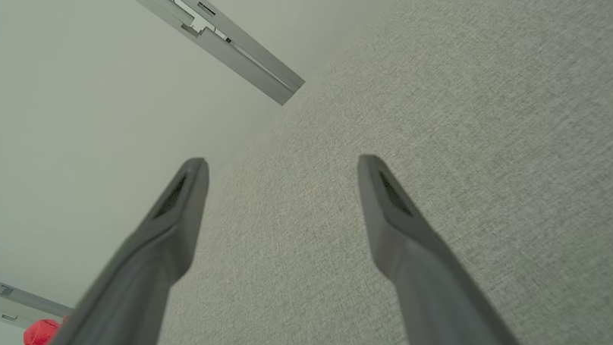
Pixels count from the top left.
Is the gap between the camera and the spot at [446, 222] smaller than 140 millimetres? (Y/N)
N
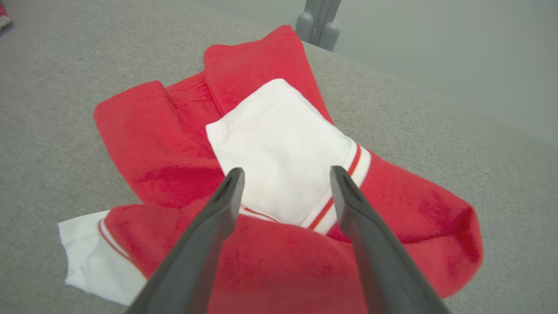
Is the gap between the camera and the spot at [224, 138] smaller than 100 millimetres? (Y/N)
N
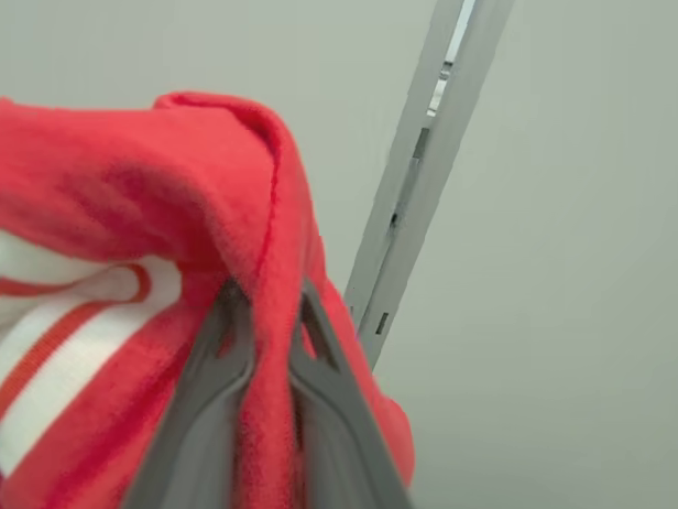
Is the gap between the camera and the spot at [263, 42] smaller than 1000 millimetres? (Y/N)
Y
